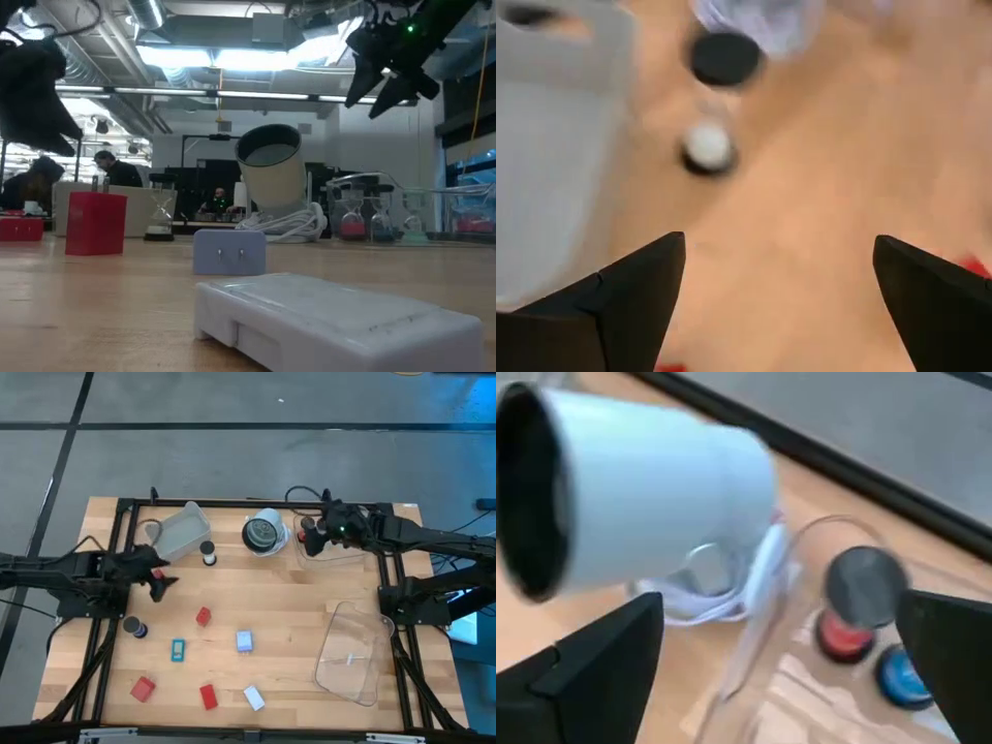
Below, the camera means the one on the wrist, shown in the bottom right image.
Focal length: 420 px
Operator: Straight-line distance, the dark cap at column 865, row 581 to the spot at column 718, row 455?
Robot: 4.3 inches
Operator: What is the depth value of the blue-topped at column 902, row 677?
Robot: 11.5 inches
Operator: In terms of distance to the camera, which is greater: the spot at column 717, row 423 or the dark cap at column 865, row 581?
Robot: The spot at column 717, row 423
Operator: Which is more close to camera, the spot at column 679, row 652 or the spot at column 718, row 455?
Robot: The spot at column 718, row 455
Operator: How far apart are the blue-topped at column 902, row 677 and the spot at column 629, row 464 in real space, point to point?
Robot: 8.9 inches
